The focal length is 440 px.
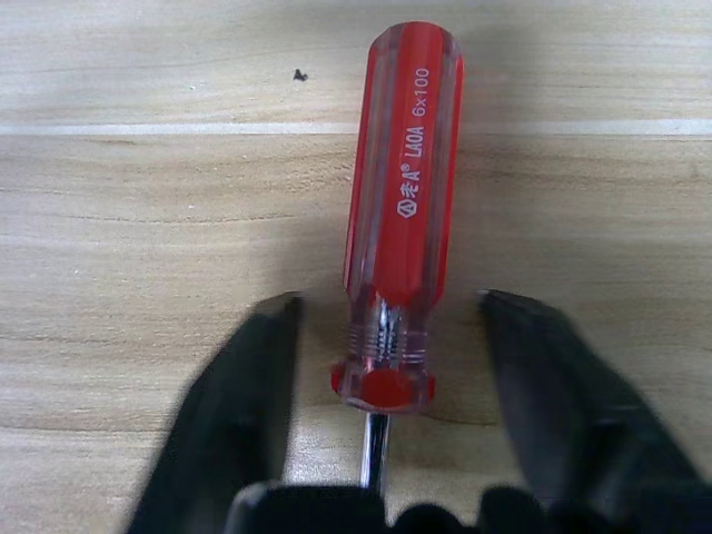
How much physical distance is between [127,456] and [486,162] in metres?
0.118

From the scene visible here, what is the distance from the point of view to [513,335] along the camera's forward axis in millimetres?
90

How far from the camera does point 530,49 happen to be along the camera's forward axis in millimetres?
118

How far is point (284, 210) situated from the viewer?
11.7cm

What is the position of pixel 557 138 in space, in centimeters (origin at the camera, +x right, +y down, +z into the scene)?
(5.3, -3.4, 11.4)

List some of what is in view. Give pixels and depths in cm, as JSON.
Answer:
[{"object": "red-handled screwdriver", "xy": [399, 235], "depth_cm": 9.4}]

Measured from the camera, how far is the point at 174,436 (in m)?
0.066

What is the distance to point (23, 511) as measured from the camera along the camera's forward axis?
0.354 feet

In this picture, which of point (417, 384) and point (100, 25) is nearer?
point (417, 384)

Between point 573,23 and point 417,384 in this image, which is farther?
point 573,23

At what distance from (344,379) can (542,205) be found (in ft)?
0.217

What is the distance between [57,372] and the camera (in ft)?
0.374

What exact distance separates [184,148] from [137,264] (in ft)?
0.113

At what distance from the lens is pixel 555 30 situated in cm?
11.8

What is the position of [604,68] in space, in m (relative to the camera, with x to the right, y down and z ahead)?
(0.067, -0.054, 0.116)

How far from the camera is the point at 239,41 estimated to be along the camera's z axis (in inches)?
4.94

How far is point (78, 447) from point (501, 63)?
0.149 meters
